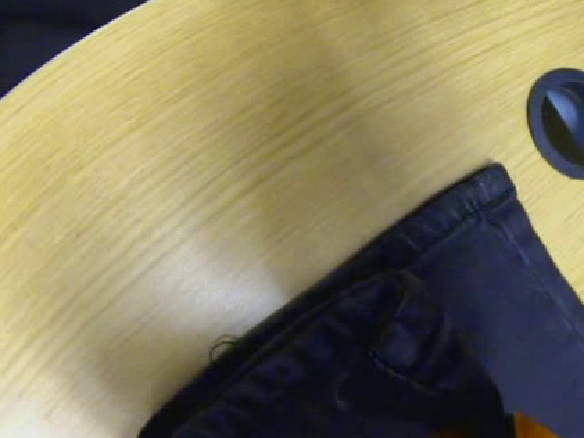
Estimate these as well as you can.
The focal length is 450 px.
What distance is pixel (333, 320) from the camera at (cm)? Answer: 14.2
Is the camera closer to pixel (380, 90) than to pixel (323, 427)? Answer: nope
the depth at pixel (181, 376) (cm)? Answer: 14.6
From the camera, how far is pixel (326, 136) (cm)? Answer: 15.8
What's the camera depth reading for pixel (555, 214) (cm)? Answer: 15.9
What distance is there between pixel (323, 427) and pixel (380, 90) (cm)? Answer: 13.9
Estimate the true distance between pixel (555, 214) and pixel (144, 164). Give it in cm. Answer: 16.3
